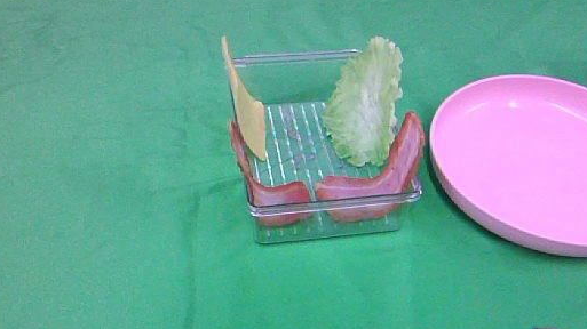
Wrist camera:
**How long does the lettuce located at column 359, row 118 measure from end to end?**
0.110 metres

